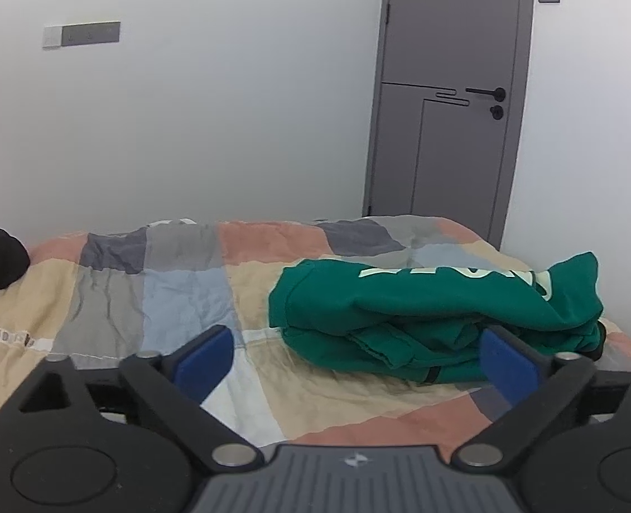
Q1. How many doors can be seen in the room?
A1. One

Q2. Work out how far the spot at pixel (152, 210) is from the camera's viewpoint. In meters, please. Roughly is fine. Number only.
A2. 1.8

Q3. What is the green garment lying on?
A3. The green garment is lying on a patchwork-patterned bed cover.

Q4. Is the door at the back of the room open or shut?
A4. Shut

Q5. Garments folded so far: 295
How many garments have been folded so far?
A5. 295 garments

